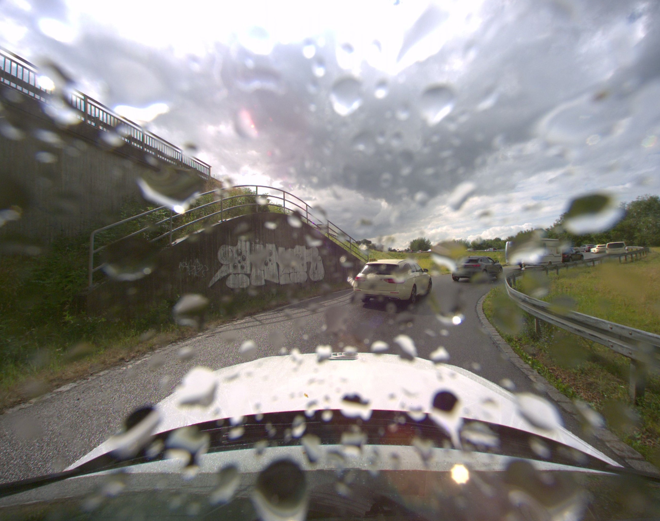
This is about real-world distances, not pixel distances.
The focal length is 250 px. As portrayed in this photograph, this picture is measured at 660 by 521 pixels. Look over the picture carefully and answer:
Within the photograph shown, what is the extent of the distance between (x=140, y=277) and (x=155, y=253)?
0.80m

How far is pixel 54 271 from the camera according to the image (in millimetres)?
5932

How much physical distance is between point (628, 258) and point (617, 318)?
2749 cm

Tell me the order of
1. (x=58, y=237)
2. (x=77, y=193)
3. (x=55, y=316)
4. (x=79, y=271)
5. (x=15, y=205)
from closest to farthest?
(x=55, y=316), (x=79, y=271), (x=15, y=205), (x=58, y=237), (x=77, y=193)

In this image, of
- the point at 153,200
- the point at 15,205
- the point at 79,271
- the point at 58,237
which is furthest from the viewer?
the point at 153,200

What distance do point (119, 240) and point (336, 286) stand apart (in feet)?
28.3

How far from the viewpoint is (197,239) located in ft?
26.3

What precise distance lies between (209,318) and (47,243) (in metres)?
6.46

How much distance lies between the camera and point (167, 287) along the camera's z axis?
22.9 ft

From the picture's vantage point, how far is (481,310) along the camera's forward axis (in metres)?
7.03

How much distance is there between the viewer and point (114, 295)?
227 inches

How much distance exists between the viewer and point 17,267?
648 cm

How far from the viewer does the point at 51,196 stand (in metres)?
8.16

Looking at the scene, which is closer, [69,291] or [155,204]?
[69,291]

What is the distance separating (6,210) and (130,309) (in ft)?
17.0

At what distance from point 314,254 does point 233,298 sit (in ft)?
21.3

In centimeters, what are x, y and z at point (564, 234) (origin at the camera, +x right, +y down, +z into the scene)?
(6231, -683, 6491)

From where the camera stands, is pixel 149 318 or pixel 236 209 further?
pixel 236 209

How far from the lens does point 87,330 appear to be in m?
5.02

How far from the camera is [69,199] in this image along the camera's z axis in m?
8.65

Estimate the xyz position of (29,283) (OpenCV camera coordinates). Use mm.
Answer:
(-6561, 505, 5532)

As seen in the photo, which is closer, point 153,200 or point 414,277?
point 414,277

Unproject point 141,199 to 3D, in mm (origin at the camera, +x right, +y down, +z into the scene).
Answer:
(-8407, -2672, 11164)
